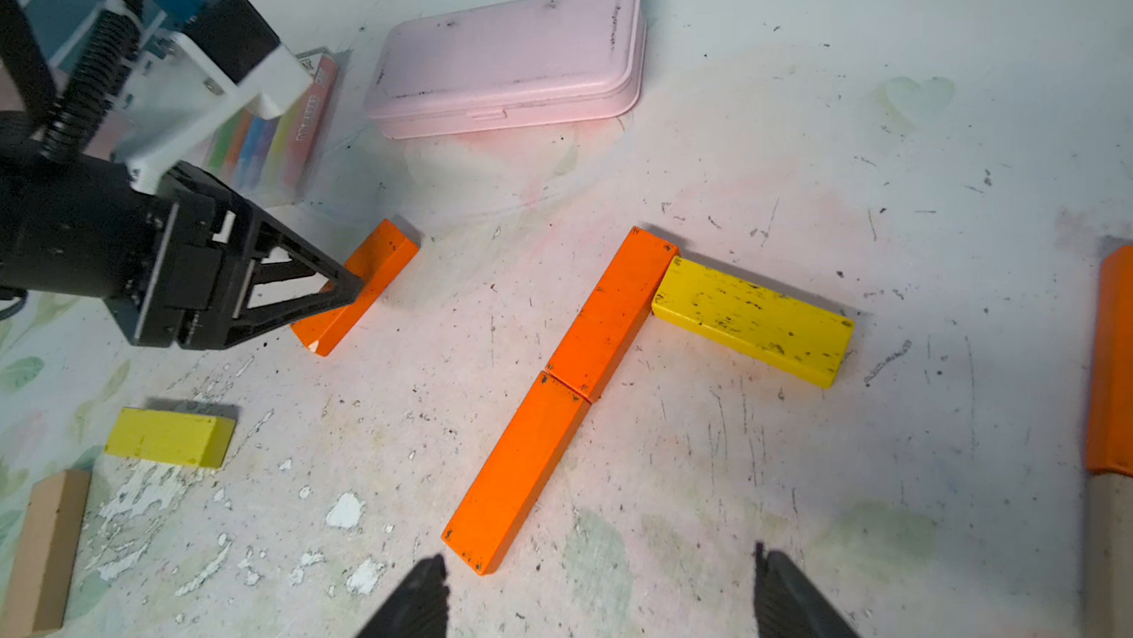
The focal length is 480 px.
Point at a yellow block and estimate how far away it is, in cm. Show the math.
Pixel: (778, 330)
Endpoints: (738, 351), (765, 288)
Span in the image = √((765 - 738)² + (351 - 288)²) = 69 px
True span ≈ 3.2 cm
Distance from the camera = focal length · true span / span in the image = 480 · 3.2 / 69 = 22.3 cm
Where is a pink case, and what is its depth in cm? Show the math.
Pixel: (526, 62)
Endpoints: (371, 88), (644, 44)
Span in the image = √((644 - 371)² + (88 - 44)²) = 277 px
True span ≈ 20.0 cm
Distance from the camera = focal length · true span / span in the image = 480 · 20.0 / 277 = 34.7 cm
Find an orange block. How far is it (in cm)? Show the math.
Pixel: (483, 526)
Endpoints: (488, 459), (541, 491)
Span in the image = √((541 - 488)² + (491 - 459)²) = 62 px
True span ≈ 3.1 cm
Distance from the camera = focal length · true span / span in the image = 480 · 3.1 / 62 = 24.0 cm
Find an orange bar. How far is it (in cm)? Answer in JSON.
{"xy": [388, 250], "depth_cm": 31.9}
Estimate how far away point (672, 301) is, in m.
0.246
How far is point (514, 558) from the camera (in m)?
0.234
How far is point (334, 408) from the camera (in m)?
0.297
